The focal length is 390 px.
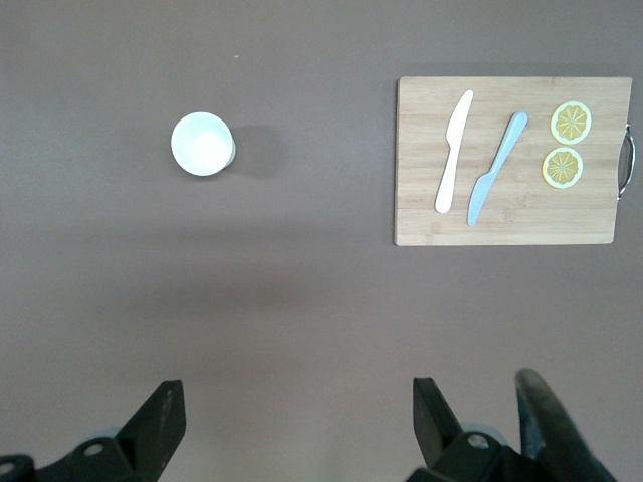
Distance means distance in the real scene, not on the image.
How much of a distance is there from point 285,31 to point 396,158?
23.5cm

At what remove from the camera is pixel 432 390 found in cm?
13.4

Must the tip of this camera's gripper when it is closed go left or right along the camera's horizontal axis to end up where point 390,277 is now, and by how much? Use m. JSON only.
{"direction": "right", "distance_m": 0.112}

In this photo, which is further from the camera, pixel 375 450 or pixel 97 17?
pixel 375 450

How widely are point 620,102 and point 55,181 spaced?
2.704 ft

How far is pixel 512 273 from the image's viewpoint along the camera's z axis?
598 mm

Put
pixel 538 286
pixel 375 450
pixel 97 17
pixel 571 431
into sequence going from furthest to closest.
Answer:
pixel 375 450 → pixel 538 286 → pixel 97 17 → pixel 571 431

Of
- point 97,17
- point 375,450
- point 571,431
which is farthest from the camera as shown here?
point 375,450

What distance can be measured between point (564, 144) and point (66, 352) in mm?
816

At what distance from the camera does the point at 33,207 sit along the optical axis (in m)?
0.57

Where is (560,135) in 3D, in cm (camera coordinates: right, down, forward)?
(34.0, -15.5, 55.5)

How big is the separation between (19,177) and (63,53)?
0.619 feet

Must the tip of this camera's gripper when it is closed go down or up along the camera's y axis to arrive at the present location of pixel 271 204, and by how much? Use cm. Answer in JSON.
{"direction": "up", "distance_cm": 11.6}

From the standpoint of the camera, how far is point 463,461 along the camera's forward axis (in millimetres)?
96

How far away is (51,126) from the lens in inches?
21.77

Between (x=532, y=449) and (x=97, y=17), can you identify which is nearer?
(x=532, y=449)

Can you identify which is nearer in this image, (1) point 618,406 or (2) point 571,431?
(2) point 571,431

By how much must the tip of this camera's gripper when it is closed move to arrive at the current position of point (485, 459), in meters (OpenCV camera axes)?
(0.051, -0.005, -0.067)

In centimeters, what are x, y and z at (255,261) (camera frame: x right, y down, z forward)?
(-10.3, 2.9, 58.9)

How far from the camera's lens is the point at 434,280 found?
59.8 cm

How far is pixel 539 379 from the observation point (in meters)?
0.12

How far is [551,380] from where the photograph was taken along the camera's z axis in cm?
62.7

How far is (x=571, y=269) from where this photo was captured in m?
0.60

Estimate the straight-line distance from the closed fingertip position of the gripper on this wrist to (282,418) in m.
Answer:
0.52

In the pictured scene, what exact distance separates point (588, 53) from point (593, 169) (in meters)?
0.16

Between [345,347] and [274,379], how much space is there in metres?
0.12

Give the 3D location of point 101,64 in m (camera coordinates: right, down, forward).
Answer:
(-0.312, -0.250, 0.541)
